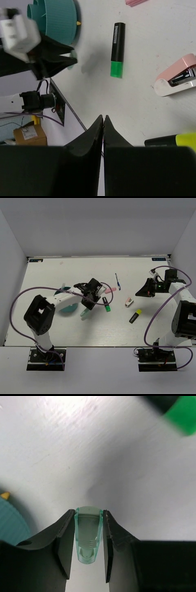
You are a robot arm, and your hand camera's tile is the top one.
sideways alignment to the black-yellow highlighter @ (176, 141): Right by 10.1 cm
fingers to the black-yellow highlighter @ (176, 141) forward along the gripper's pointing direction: 1.9 cm
